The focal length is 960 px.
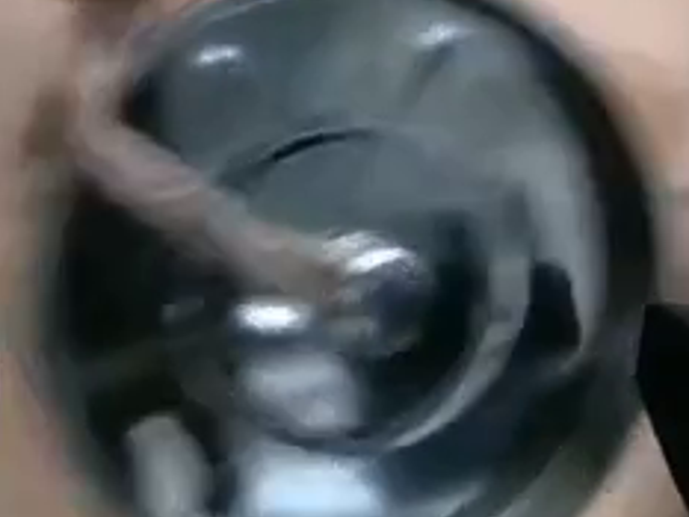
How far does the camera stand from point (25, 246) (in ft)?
0.608

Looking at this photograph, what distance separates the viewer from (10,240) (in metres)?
0.184

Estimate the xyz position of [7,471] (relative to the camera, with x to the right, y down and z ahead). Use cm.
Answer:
(-7.3, 4.6, 20.5)

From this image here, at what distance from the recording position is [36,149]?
184 mm

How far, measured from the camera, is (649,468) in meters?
0.255

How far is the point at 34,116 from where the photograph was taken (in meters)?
0.183

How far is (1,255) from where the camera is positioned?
0.184m

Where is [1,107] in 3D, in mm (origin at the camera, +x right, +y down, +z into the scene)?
(-68, -30, 181)

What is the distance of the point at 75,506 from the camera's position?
21.1 centimetres

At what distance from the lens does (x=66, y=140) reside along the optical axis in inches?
7.28

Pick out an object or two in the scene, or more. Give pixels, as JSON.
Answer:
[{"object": "silver tin", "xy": [338, 282]}]
